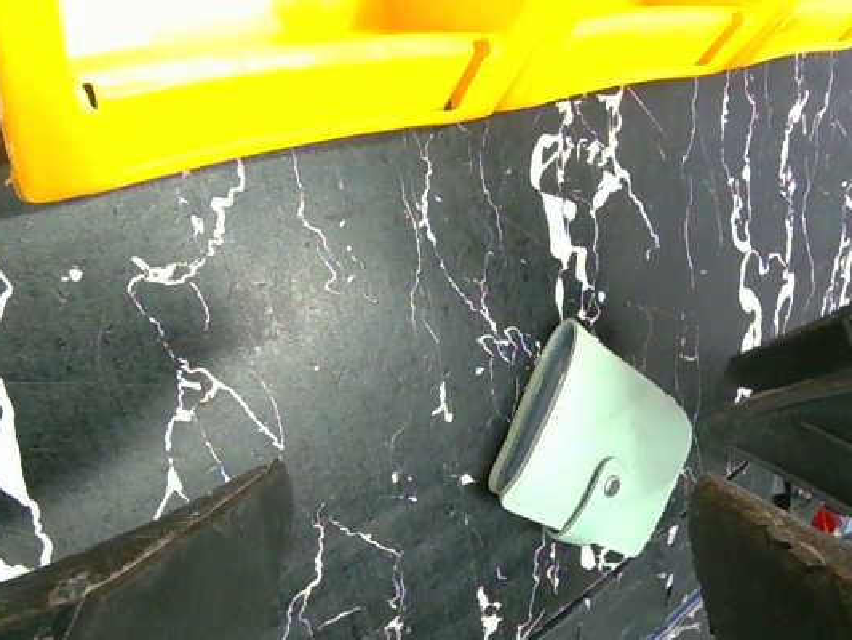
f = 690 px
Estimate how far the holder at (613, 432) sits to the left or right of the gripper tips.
Maybe 5.3 cm right.
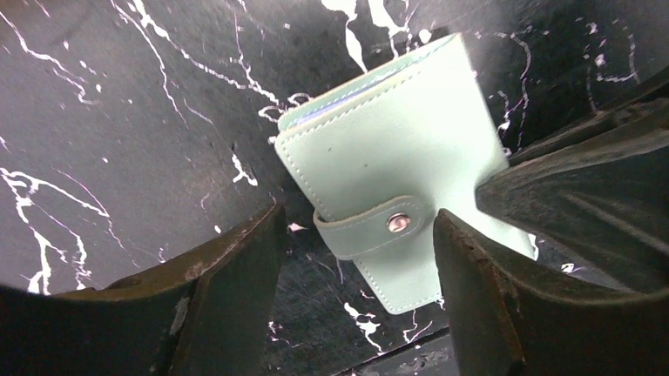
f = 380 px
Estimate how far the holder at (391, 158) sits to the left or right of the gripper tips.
Maybe 1.3 cm right.
